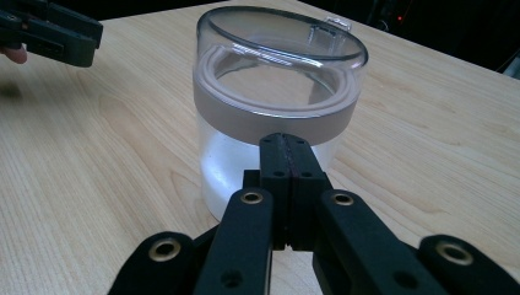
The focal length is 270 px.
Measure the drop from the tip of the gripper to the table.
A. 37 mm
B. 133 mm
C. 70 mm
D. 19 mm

C.

